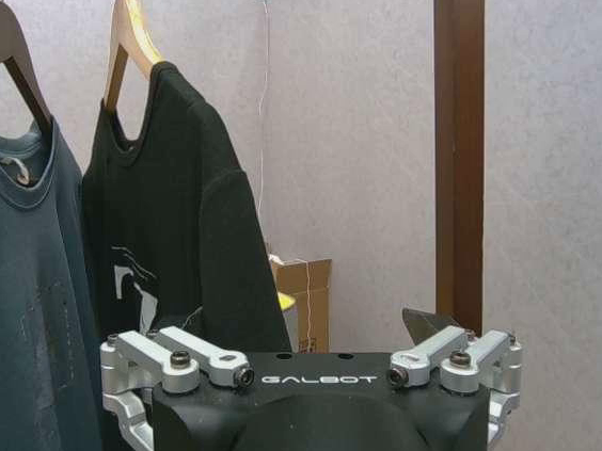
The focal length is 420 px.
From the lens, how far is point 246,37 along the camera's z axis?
4.245ft

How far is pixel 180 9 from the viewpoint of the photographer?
1.201m

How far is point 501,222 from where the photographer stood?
2.297 ft

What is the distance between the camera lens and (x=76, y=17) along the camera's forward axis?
1.065 metres
